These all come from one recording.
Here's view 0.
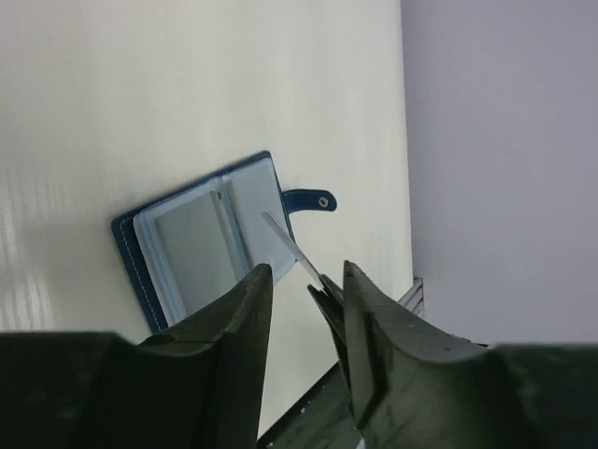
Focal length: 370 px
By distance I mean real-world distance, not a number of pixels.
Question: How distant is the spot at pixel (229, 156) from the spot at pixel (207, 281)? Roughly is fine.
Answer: It comes to 9 centimeters.

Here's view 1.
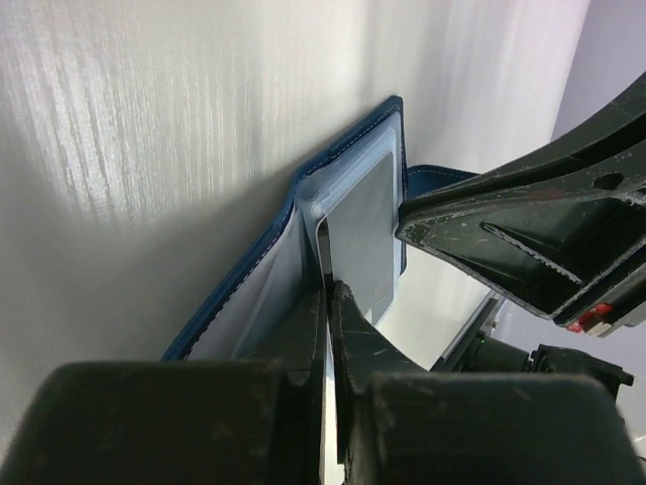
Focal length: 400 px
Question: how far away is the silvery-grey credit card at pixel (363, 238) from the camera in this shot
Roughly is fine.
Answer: I'd estimate 16 centimeters.

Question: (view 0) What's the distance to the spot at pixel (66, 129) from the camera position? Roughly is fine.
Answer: The depth is 17 centimeters.

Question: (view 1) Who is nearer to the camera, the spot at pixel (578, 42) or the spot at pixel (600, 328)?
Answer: The spot at pixel (600, 328).

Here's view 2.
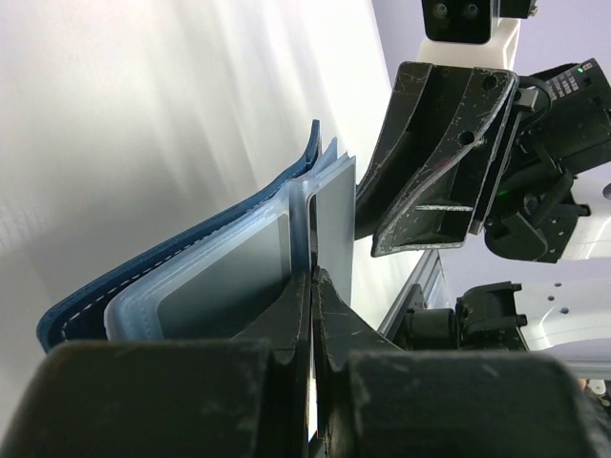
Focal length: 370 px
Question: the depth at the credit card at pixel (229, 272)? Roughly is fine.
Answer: Maybe 10 centimeters.

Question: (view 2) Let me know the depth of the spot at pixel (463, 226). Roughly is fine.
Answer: I'd estimate 22 centimeters.

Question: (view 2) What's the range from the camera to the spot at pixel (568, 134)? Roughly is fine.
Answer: Somewhere near 25 centimeters.

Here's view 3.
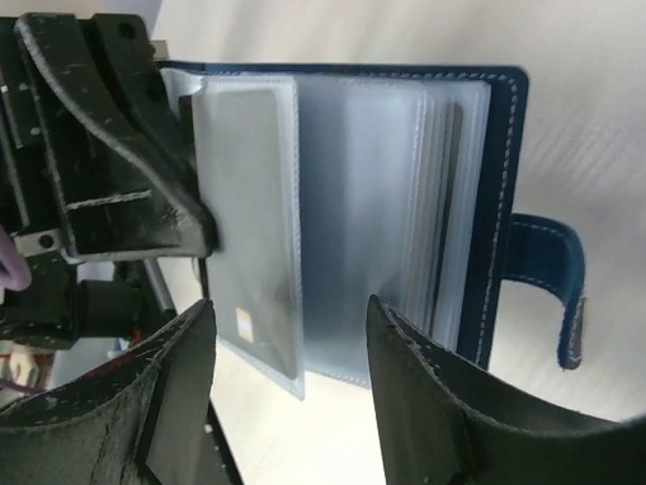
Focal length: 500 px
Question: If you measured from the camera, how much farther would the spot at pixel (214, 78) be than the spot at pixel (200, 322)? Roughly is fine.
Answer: About 3 centimeters.

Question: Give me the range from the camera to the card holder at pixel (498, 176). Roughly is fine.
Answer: I'd estimate 13 centimeters.

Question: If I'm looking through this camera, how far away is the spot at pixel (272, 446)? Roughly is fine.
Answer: About 33 centimeters.

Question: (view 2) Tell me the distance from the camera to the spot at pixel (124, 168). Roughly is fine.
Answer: Roughly 19 centimeters from the viewpoint.

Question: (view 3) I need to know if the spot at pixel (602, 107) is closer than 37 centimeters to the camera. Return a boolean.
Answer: true

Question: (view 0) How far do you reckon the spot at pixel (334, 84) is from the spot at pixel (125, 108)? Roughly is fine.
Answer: 29 centimeters or so.

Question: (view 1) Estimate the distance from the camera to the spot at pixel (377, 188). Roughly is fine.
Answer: The spot at pixel (377, 188) sits about 16 centimeters away.

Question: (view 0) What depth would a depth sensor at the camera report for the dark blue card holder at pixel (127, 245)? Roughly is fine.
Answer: The dark blue card holder at pixel (127, 245) sits about 19 centimeters away.

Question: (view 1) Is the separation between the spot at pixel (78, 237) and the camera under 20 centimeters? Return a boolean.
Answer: true

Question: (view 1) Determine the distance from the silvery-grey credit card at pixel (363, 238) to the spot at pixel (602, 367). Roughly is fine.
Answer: Around 37 centimeters.

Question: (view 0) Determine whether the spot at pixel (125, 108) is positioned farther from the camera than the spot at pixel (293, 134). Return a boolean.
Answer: false

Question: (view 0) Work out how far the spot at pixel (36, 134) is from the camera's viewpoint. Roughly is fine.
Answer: Its depth is about 16 centimeters.

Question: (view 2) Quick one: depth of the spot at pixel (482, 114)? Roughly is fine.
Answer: Maybe 20 centimeters.

